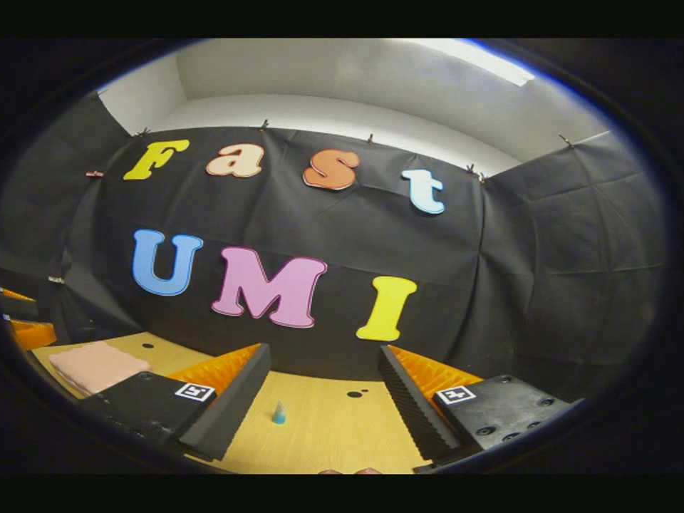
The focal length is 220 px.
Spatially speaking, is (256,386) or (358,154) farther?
(358,154)

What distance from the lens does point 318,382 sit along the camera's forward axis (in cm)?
76.0

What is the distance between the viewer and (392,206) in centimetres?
81.3

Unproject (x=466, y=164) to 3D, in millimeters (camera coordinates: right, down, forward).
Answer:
(763, -650, 994)

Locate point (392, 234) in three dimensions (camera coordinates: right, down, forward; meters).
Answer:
(0.194, -0.098, 0.803)

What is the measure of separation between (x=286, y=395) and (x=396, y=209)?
90.9cm

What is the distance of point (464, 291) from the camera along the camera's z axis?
830mm

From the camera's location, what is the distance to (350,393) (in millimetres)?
694

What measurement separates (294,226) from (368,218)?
0.272 m

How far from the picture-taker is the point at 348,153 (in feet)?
2.724

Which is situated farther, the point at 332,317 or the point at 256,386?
the point at 332,317

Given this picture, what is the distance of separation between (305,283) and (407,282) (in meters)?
0.381

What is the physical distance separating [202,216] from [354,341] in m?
0.819

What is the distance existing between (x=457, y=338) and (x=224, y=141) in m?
1.484

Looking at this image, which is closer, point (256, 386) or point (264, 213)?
point (256, 386)

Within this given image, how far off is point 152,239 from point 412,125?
1.491 m

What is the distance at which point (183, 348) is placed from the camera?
68.8 centimetres

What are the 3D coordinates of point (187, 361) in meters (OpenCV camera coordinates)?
(-0.668, 0.506, 0.630)

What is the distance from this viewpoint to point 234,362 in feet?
0.328

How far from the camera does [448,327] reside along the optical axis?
80.9 centimetres

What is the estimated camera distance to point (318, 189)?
0.789 meters
